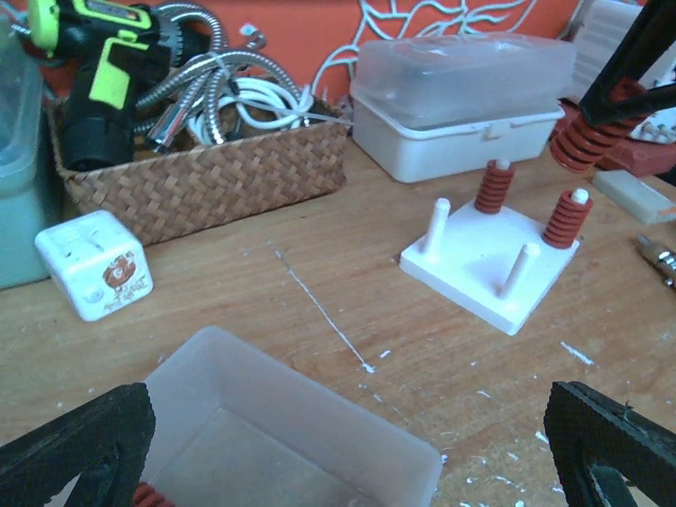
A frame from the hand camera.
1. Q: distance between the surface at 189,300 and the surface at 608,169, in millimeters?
About 581 millimeters.
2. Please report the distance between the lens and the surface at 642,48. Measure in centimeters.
About 19.6 centimeters.
